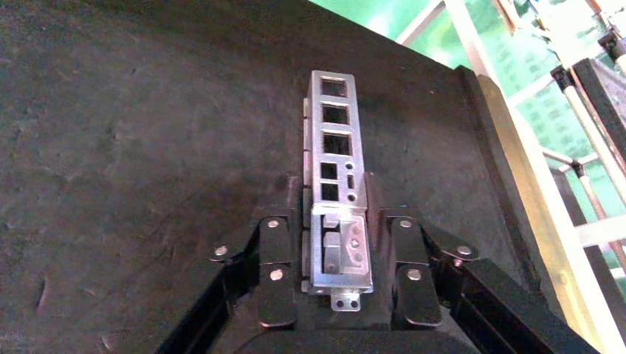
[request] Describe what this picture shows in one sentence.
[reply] A robot gripper's two dark fingers are on either side of a long silver metal part with rectangular openings, above a scuffed black surface, with a frame and green material in the background.
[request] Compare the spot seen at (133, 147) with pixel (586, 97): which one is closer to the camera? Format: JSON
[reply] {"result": "spot seen at (133, 147)"}
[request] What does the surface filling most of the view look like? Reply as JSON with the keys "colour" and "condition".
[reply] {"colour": "black", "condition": "scuffed"}
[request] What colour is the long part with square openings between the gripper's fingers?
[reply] Silver-grey
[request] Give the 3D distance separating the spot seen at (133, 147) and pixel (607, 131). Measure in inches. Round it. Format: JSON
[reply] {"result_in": 56}
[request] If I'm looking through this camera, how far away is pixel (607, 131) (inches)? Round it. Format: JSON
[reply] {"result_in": 42}
